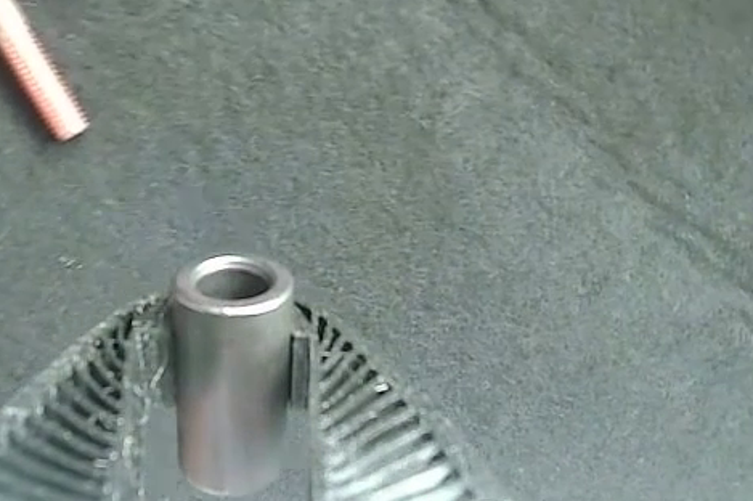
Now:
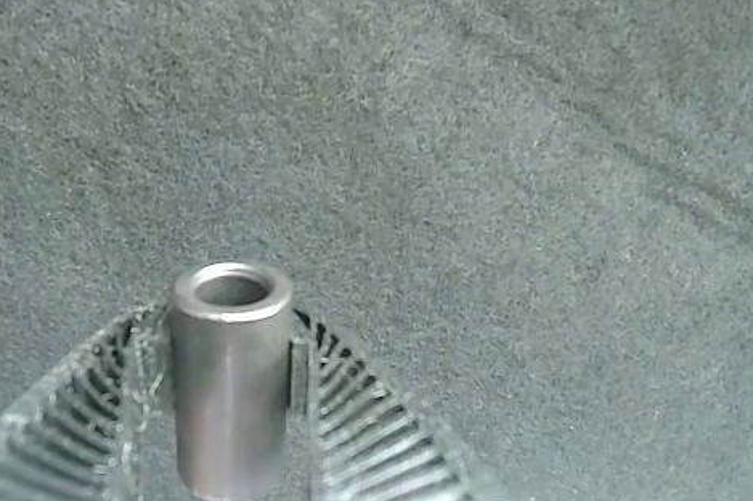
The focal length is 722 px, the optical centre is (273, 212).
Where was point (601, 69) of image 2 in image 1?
[625, 117]
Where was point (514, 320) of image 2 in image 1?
[525, 319]
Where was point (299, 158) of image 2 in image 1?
[364, 162]
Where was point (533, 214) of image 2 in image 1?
[552, 233]
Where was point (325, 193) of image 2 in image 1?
[381, 194]
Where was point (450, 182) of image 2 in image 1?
[486, 197]
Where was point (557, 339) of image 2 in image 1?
[559, 340]
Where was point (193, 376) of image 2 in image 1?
moved
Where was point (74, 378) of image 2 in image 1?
on the gripper
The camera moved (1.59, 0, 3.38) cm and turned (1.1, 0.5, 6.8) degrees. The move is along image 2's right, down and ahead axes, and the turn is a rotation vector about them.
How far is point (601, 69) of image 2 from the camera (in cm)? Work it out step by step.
Same point in image 1: (625, 117)
Lens distortion: small
Without the rotation = (625, 117) rotated by (-1.1, -0.5, -6.8) degrees = (603, 91)
Shift in y = 91 - 69 = 22 px
Pixels from centre = 91 - 212 = -121 px
Depth = (focal length * move down - pixels from centre * move ahead) / shift = (722 * 0 - (-121) * 3.38) / 22 = (0 - (-408.98)) / 22 = 408.98 / 22 = 18.6 cm
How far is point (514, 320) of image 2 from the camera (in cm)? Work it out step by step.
Same point in image 1: (525, 319)
Lens distortion: small
Without the rotation = (525, 319) rotated by (-1.1, -0.5, -6.8) degrees = (530, 303)
Shift in y = 303 - 320 = -17 px
Pixels from centre = 303 - 212 = 91 px
Depth = (focal length * move down - pixels from centre * move ahead) / shift = (722 * 0 - 91 * 3.38) / (-17) = (0 - 307.58) / (-17) = -307.58 / (-17) = 18.1 cm
